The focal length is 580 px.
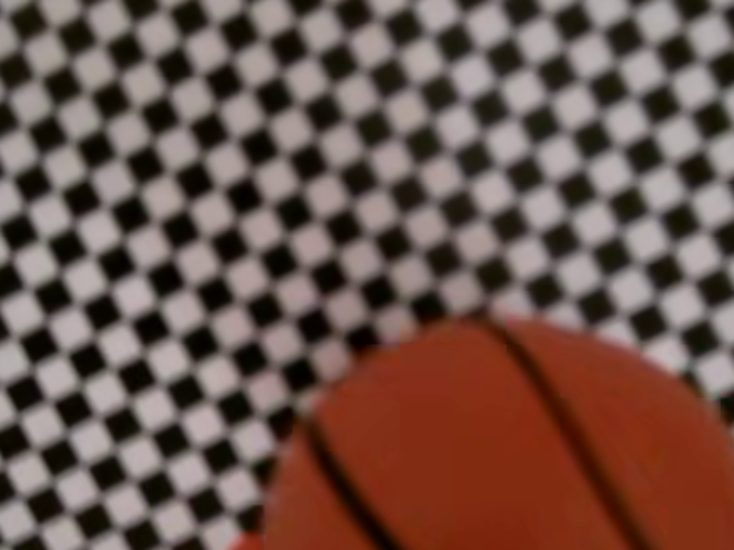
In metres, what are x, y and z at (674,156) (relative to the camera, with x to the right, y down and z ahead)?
(0.055, -0.021, 0.106)

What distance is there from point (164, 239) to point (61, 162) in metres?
0.024

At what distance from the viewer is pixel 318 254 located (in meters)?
0.106

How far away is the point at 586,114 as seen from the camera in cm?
10.6

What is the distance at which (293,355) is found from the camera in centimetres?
10.6

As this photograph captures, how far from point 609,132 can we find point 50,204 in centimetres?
10.2

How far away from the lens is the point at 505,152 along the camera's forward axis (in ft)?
0.347

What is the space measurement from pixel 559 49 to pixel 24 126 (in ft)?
0.323

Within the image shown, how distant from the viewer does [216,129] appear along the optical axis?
0.105 meters

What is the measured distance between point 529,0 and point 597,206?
39mm

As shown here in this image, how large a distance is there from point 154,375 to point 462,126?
7.3cm

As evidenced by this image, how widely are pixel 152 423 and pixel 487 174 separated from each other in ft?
0.251

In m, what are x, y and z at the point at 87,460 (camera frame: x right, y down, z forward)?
(-0.052, 0.035, 0.106)

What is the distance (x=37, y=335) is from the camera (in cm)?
10.6

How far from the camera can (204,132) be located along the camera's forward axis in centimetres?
10.5

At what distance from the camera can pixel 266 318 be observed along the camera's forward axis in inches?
4.18

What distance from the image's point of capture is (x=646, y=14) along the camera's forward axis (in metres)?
0.105

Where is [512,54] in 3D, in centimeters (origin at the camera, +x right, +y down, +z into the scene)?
(2.6, -4.0, 10.5)
